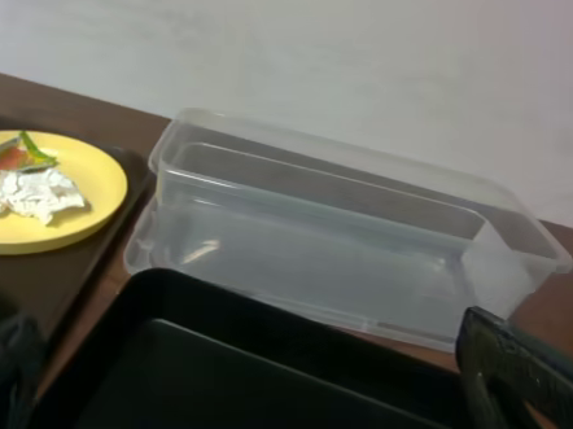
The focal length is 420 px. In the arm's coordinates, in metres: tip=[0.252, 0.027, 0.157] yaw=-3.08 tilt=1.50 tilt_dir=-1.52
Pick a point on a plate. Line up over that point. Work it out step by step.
Plate: pixel (103, 184)
Spot straight below the gripper: below the picture
Offset right in the picture ≈ -0.112 m
Offset up in the picture ≈ 0.296 m
Picture right, in the arm's axes = (cos(yaw), sin(yaw)) = (cos(-3.08), sin(-3.08)) = (-0.998, -0.062)
Picture up, in the arm's axes = (-sin(yaw), cos(yaw)) = (0.062, -0.998)
Move = offset right × picture right + offset up × picture up = -0.112 × (-0.998, -0.062) + 0.296 × (0.062, -0.998) = (0.130, -0.288) m
New position = tip + move = (0.252, 0.027) + (0.130, -0.288) = (0.382, -0.261) m
Length of the move = √(0.130² + (-0.288)²) = 0.316 m
Lined up already (within 0.02 m)? 0.316 ≥ 0.02, so no
